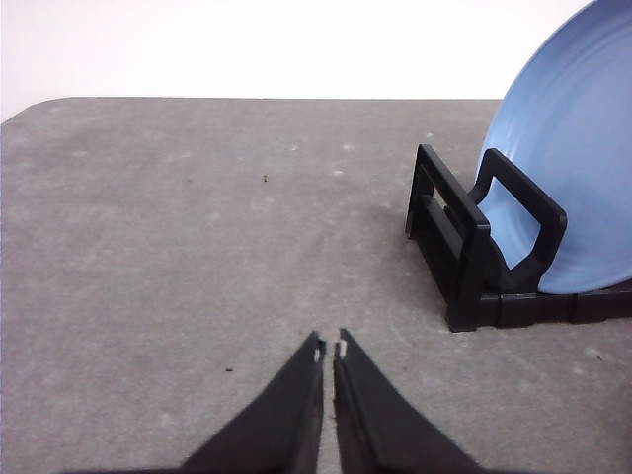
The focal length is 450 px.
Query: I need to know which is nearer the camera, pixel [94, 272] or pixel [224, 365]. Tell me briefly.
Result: The closer one is pixel [224, 365].
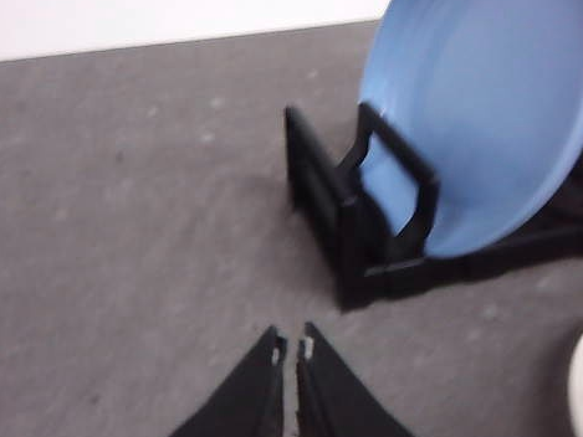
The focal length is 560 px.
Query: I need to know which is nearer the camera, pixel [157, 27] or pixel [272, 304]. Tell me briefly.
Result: The closer one is pixel [272, 304].
